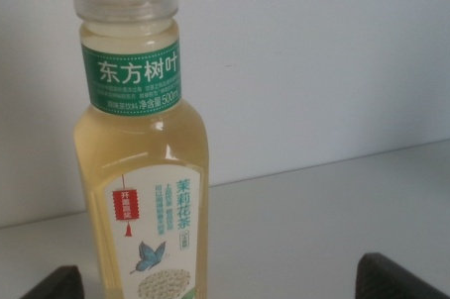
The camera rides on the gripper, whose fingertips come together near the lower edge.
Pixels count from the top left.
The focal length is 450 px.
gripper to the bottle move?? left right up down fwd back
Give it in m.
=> It needs 0.032 m to the left, 0.017 m up and 0.078 m forward.
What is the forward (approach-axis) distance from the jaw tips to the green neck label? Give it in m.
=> Roughly 0.077 m.
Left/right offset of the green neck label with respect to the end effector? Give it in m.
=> It comes to 0.033 m to the left.
